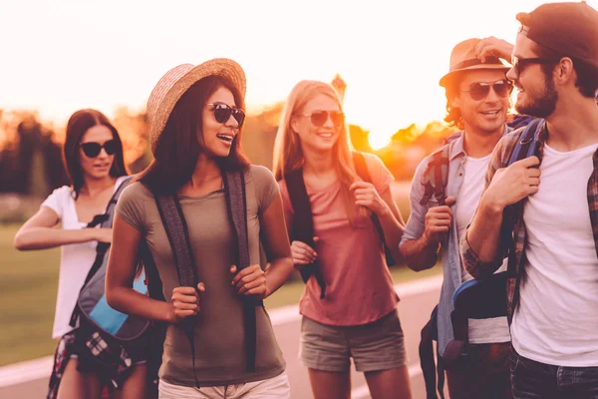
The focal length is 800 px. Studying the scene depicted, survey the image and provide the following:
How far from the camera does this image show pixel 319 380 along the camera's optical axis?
15.5 feet

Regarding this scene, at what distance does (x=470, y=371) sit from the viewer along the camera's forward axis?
397 cm

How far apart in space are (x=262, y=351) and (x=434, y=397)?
1.19 metres

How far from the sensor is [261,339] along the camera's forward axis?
11.2 feet

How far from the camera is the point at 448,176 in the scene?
166 inches

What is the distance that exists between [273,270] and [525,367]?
1203 millimetres

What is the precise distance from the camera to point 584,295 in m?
2.89

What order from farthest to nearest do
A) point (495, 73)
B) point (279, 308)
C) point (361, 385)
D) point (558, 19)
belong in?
1. point (279, 308)
2. point (361, 385)
3. point (495, 73)
4. point (558, 19)

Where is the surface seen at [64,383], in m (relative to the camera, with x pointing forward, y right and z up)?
(4.45, -1.31, -1.03)

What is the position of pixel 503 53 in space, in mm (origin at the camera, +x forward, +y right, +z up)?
(4207, 1083, 772)

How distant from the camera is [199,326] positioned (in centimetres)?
337

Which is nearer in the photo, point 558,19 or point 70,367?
point 558,19

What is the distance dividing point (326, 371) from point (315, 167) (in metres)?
1.24

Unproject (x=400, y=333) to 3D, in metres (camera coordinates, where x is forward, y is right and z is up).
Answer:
(4.72, 0.60, -0.80)

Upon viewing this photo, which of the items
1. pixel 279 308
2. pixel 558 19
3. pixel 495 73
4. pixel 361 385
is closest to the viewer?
pixel 558 19

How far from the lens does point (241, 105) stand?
363 centimetres

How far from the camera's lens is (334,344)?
467cm

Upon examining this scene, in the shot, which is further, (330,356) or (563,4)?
(330,356)

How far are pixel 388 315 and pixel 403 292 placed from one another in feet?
33.7

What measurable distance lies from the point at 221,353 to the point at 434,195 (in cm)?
152

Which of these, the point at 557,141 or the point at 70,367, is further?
the point at 70,367

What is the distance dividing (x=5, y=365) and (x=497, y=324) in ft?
22.1

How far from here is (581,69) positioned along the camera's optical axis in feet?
9.52
